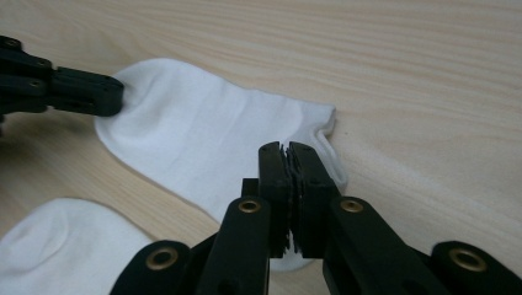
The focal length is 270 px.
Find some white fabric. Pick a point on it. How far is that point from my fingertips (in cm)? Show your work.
Where the fingertips would meet: pixel (281, 162), depth ≈ 11.2 cm
White fabric: pixel (192, 125), depth ≈ 17.9 cm
Ahead = object depth − fingertip depth = 17.9 − 11.2 = 6.7 cm
Right of the fingertips ≈ -5.4 cm
Down from the fingertips ≈ -2.1 cm
Straight-line distance = √(ahead² + right² + down²) = √(6.7² + (-5.4)² + (-2.1)²) = 8.9 cm
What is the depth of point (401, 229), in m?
0.124
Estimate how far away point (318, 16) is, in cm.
19.5
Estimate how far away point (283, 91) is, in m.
0.173
